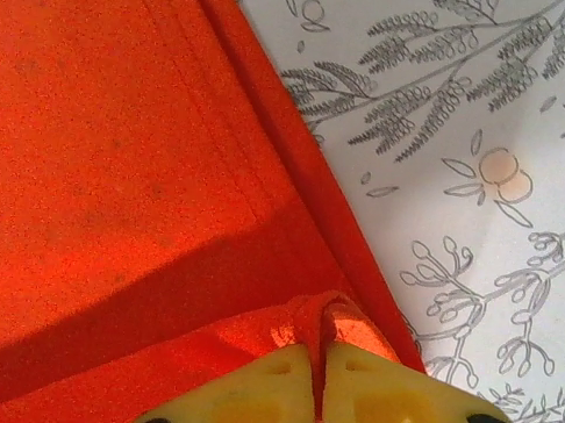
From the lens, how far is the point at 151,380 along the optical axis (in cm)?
15.5

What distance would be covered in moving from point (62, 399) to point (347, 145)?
0.430ft

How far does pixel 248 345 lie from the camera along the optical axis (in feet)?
0.471

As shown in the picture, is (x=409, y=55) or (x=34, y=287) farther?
(x=34, y=287)

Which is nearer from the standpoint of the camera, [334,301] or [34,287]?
[334,301]

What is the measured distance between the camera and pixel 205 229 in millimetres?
140

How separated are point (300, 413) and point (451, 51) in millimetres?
99

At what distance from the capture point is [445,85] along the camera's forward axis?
0.121 metres

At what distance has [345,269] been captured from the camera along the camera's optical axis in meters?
0.136

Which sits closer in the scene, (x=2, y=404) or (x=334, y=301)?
(x=334, y=301)

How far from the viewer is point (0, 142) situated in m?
0.143

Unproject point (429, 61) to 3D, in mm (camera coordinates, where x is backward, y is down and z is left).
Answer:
(-120, -41, -40)

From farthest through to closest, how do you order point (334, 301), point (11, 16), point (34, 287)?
point (34, 287), point (11, 16), point (334, 301)

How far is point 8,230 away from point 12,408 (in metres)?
0.066

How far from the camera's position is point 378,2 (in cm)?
11.8

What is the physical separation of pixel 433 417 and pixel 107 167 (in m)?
0.115

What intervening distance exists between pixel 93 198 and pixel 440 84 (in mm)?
108

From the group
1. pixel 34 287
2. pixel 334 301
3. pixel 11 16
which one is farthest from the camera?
pixel 34 287

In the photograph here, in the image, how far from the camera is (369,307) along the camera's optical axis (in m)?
0.138

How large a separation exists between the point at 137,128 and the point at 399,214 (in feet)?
0.265

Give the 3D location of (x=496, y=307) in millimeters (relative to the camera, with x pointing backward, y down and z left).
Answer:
(-135, 29, -65)

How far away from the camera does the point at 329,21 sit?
0.121 meters

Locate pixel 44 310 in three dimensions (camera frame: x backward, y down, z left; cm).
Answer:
(-15.7, 3.3, 7.9)
